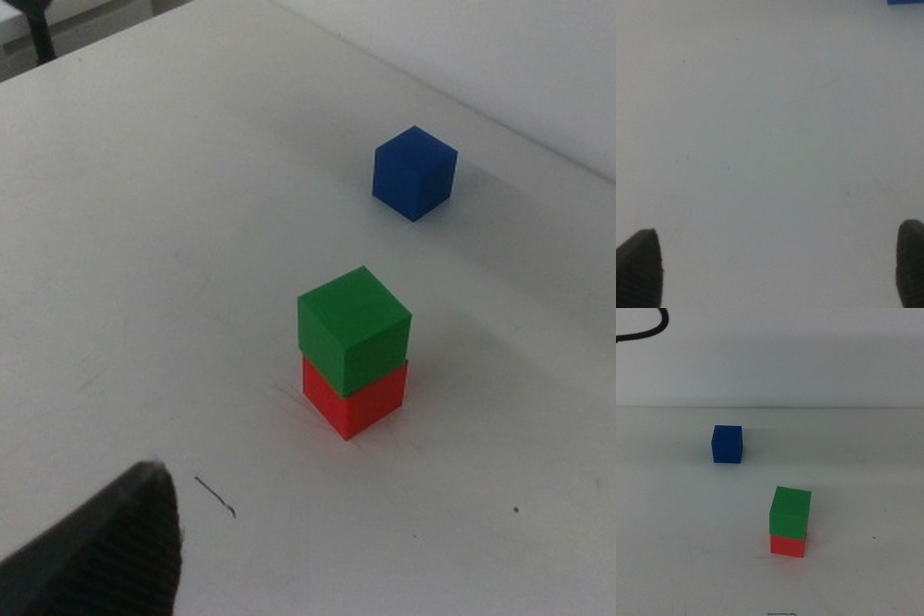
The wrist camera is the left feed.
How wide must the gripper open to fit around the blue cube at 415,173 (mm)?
79 mm.
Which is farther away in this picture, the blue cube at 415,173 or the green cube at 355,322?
The blue cube.
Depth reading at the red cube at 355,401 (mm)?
488 mm.
